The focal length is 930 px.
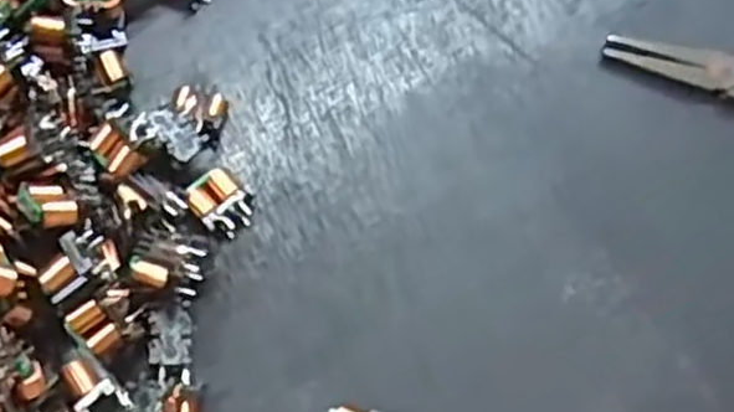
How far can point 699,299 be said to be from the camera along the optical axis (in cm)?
35.6

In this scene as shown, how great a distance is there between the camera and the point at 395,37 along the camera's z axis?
37.6 centimetres

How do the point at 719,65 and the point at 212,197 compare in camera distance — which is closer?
the point at 212,197

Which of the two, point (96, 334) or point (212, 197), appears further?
point (212, 197)

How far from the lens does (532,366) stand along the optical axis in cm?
33.6

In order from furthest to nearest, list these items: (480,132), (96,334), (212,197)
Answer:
1. (480,132)
2. (212,197)
3. (96,334)

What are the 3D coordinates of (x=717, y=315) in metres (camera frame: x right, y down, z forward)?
(0.126, 0.041, 0.355)

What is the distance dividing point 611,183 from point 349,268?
0.105 metres

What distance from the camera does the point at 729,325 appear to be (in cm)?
35.4

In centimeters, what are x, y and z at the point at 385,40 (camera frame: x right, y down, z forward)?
(0.6, -6.5, 37.6)

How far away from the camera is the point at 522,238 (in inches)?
13.82

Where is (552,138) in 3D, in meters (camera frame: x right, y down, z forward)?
(0.069, -0.025, 0.367)

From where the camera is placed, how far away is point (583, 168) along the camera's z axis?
0.365 meters

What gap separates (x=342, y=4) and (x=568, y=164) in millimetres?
108

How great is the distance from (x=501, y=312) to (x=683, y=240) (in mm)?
76

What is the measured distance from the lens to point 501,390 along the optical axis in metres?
0.332

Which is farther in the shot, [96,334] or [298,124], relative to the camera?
[298,124]

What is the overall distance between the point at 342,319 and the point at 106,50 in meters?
0.131

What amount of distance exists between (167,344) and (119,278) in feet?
0.090

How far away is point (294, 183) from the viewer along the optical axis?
34.9 centimetres

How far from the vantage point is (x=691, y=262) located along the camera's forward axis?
360 millimetres

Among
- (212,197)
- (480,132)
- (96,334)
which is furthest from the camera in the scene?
(480,132)

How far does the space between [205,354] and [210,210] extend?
0.051m
